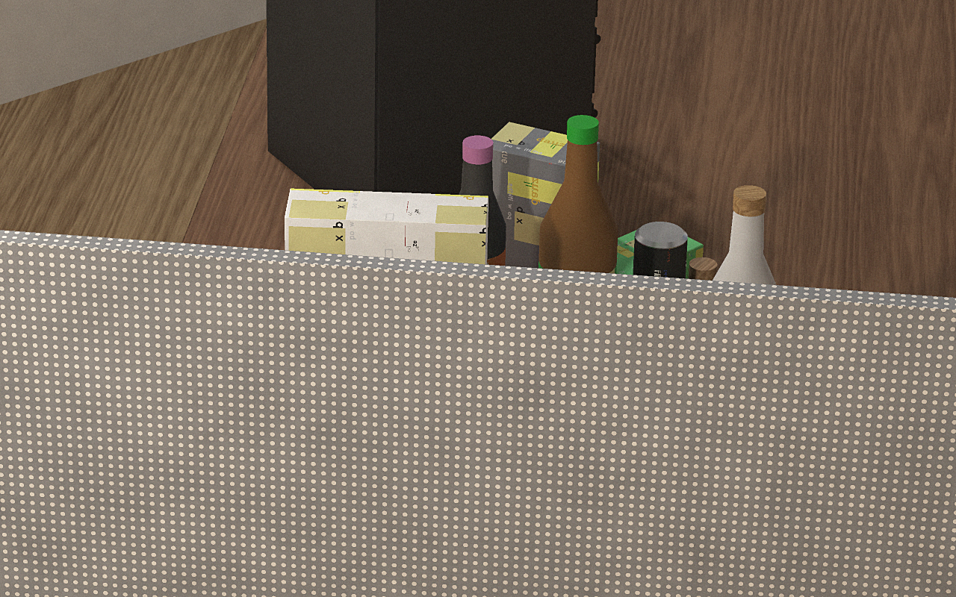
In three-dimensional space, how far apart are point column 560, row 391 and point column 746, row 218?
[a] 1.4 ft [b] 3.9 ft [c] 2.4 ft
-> [a] 1.4 ft
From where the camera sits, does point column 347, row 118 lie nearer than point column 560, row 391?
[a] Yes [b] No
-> [b] No
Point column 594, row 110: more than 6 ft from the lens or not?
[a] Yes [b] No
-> [a] Yes
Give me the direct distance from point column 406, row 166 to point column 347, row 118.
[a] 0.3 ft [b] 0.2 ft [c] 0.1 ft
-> [a] 0.3 ft
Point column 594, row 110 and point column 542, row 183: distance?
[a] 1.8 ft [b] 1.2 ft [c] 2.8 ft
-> [b] 1.2 ft
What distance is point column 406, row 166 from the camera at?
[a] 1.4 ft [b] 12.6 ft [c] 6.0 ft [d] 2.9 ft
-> [b] 12.6 ft
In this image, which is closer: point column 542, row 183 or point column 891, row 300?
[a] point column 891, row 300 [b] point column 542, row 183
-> [a] point column 891, row 300
